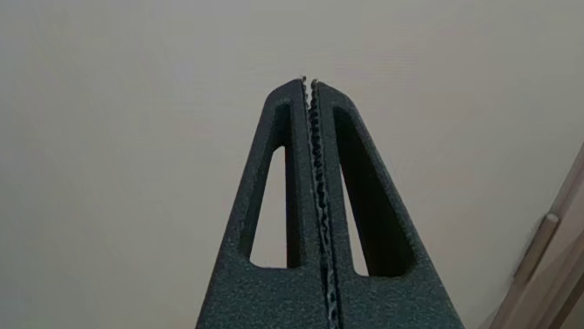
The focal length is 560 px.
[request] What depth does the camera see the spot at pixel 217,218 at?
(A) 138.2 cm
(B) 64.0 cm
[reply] B
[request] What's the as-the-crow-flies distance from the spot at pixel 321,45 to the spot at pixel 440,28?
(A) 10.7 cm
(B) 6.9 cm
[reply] A
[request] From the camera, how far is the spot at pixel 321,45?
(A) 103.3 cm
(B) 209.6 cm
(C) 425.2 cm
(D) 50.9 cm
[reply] D
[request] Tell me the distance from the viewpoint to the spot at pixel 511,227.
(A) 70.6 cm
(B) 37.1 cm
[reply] A
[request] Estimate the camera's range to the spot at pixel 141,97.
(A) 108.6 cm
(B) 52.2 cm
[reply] B
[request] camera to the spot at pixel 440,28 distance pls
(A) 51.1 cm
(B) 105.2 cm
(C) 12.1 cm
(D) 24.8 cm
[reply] A
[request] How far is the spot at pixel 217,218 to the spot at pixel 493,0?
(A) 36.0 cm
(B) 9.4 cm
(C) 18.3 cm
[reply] A
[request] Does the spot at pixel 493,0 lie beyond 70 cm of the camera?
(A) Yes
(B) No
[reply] B
